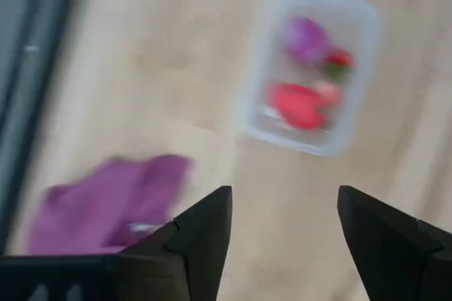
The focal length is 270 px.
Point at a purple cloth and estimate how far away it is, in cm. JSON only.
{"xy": [125, 196], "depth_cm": 35.9}
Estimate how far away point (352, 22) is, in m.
0.34
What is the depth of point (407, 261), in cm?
6.4
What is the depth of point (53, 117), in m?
0.41
